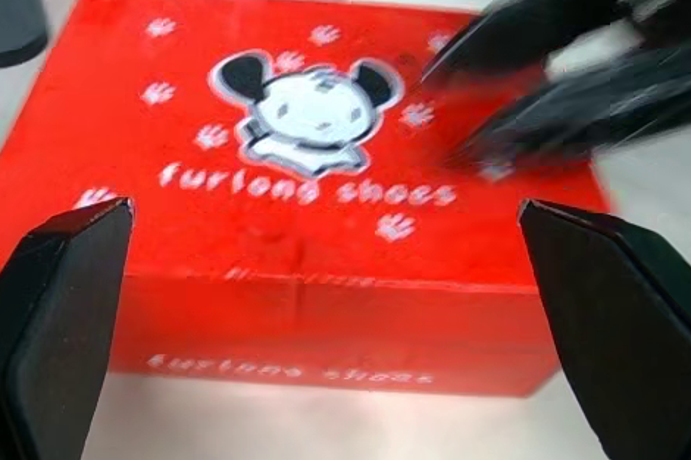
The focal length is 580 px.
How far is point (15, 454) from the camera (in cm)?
6.3
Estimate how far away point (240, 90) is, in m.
0.23
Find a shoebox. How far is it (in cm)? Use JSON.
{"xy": [312, 249], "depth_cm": 17.7}
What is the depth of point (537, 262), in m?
0.10
